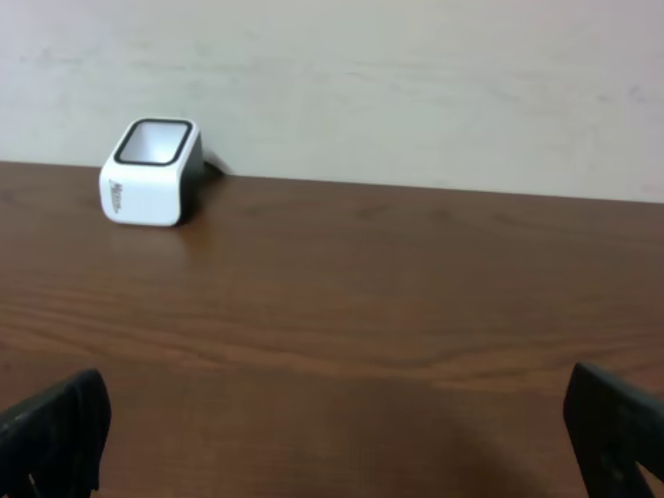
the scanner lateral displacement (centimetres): 18.2 to the left
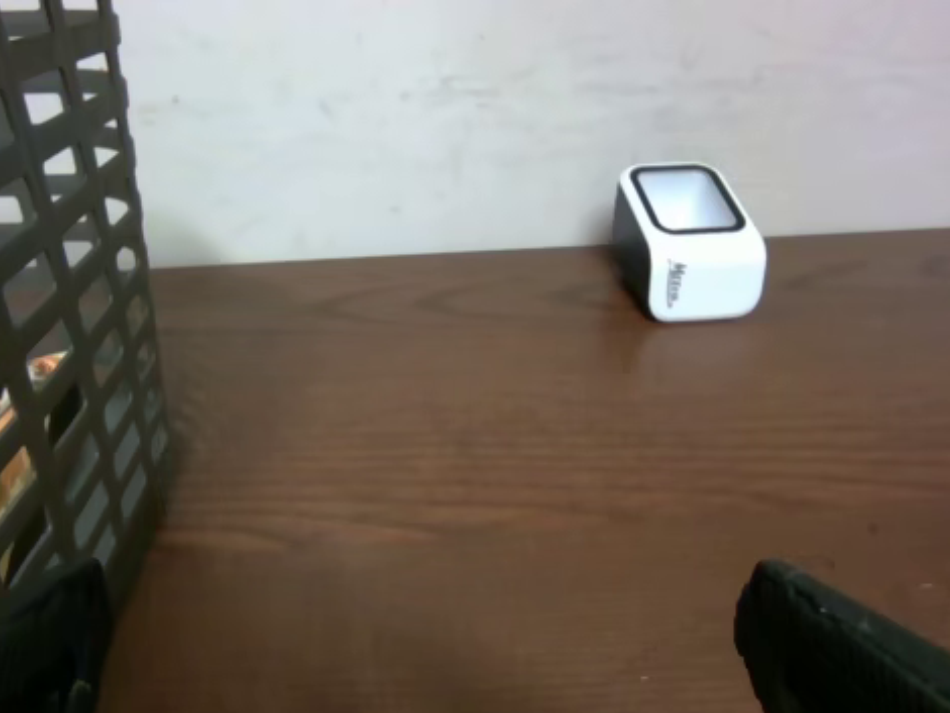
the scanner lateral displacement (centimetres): 19.4 to the right
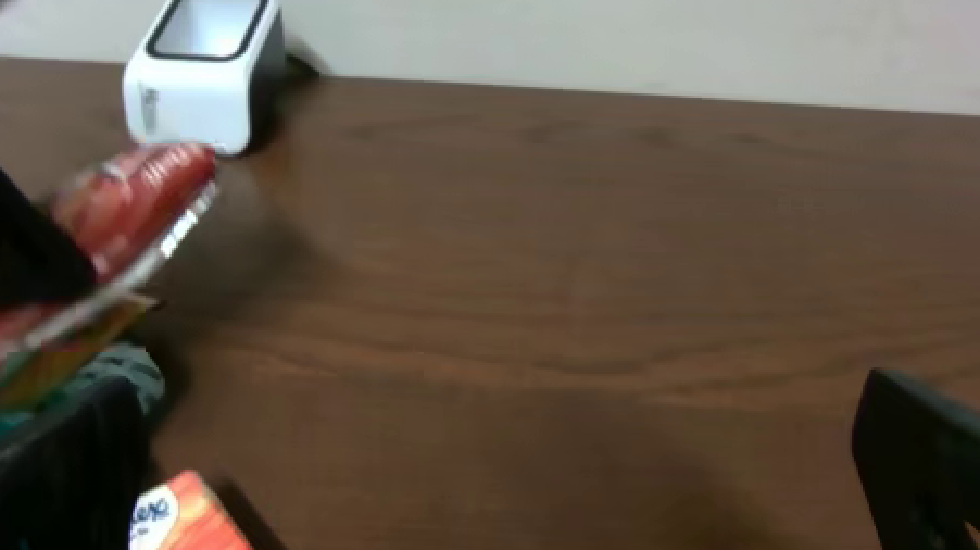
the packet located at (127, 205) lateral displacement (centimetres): 13.3 to the left
